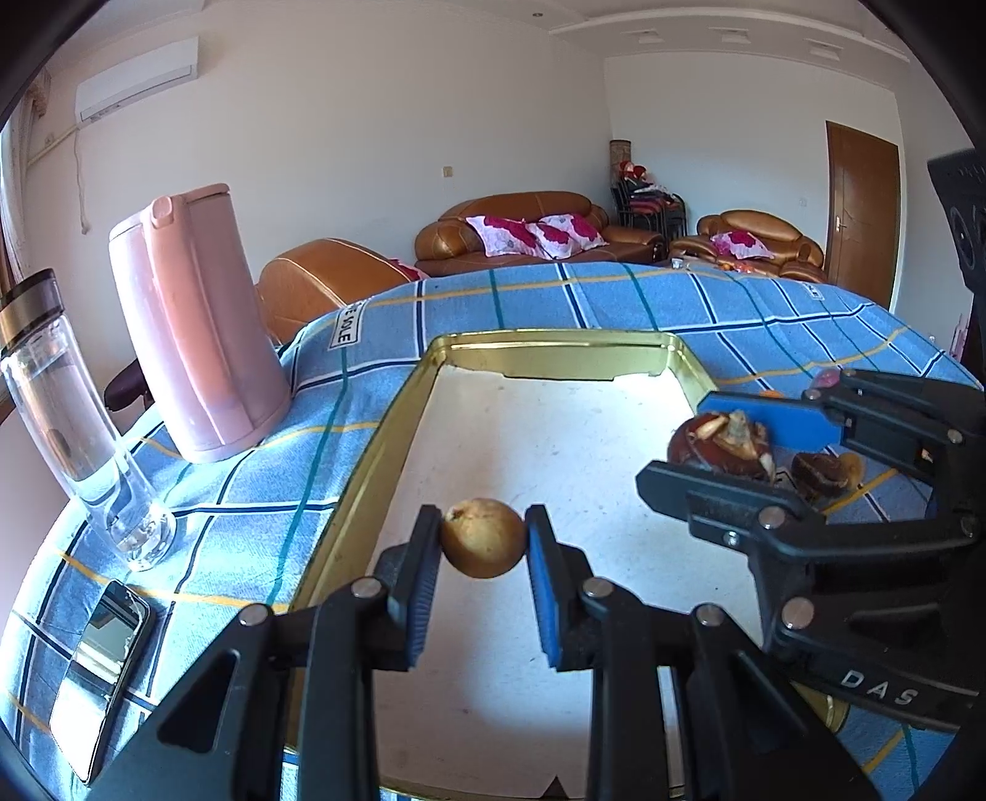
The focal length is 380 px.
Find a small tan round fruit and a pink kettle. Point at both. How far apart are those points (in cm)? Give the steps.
Small tan round fruit: at (484, 538), depth ≈ 10.1 cm
Pink kettle: at (207, 357), depth ≈ 22.3 cm
Gap in the image plane ≈ 22.0 cm
Depth gap = 22.3 - 10.1 = 12.2 cm
Total distance = sqrt(gap in the image plane^2 + depth gap^2) = sqrt(22.0^2 + 12.2^2) = 25.2 cm
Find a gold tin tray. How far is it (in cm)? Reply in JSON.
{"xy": [566, 354], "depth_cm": 28.8}
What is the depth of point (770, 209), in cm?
249.6
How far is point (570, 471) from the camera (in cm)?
21.7
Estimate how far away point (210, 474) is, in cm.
25.2
